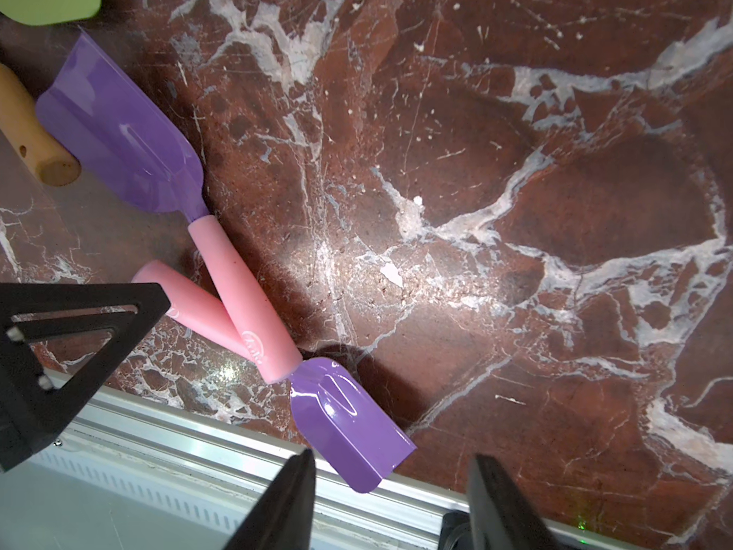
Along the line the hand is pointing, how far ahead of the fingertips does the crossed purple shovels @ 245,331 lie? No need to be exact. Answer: 4 in
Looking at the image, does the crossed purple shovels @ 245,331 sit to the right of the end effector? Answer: No
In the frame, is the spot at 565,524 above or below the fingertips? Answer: Below
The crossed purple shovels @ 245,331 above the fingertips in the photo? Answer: Yes
